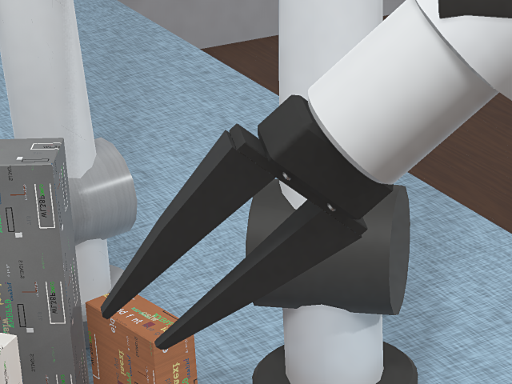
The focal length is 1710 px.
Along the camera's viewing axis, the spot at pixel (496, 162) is 3.89 m out.
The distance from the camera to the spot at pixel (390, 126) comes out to 0.79 m.
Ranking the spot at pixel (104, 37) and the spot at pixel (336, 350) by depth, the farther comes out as the spot at pixel (104, 37).
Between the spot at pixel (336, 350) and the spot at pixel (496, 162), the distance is 2.57 m.
